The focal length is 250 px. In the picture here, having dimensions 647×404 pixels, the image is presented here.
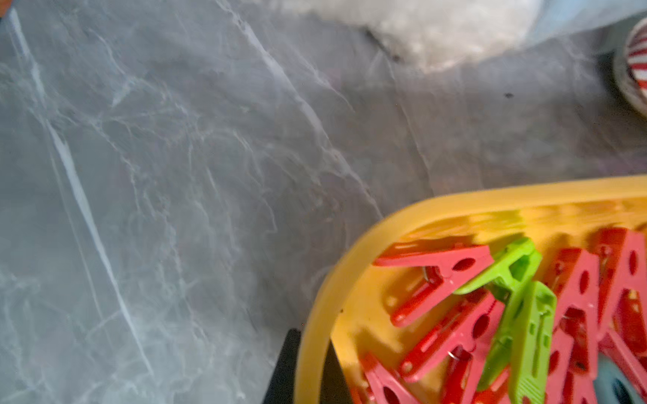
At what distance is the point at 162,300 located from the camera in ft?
0.403

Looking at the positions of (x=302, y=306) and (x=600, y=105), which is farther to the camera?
(x=600, y=105)

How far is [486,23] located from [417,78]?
64 millimetres

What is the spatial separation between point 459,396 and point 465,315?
3.2cm

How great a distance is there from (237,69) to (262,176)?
61 mm

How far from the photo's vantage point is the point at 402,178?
0.466 feet

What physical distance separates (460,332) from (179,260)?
5.51 inches

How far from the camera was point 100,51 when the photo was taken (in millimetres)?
138

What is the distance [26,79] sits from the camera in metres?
0.132

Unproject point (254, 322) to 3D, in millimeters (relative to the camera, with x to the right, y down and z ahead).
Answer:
(-35, 57, 125)

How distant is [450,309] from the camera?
0.128 metres

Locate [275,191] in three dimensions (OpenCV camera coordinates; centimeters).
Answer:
(-2.6, -0.6, 13.5)

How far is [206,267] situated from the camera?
0.127 m

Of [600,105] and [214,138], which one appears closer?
[214,138]

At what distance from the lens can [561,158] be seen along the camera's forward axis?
15.2 cm

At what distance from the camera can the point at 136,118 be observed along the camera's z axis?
5.28 inches

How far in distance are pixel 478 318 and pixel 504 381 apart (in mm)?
24

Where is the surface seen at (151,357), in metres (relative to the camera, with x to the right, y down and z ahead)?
(-0.084, 0.071, 0.119)

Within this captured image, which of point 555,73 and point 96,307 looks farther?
point 555,73

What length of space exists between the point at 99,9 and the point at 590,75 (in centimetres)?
29.8

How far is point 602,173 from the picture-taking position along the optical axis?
6.02 inches
